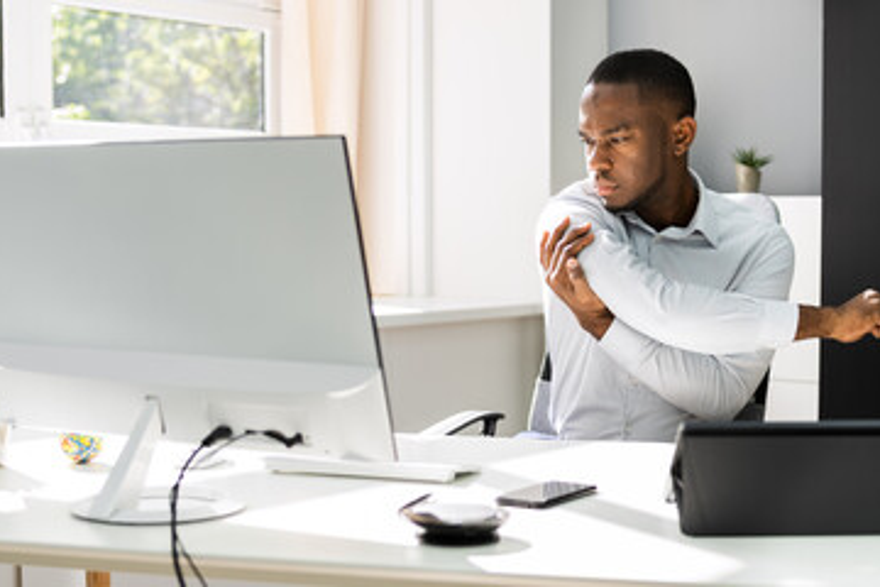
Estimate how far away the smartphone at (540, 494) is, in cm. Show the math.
Edges: (499, 505), (594, 485)
Real span across the line of sight ≈ 11.9 cm
Span in the image = √((594 − 499)² + (505 − 485)²) = 97 px
Focal length ≈ 1440 px
Distance = focal length × real span / span in the image = 1440 × 11.9 / 97 = 176.7 cm
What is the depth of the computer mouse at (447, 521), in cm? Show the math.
Edges: (401, 513), (506, 516)
Real span across the line of sight ≈ 11.2 cm
Span in the image = √((506 − 401)² + (516 − 513)²) = 105 px
Distance = focal length × real span / span in the image = 1440 × 11.2 / 105 = 153.6 cm
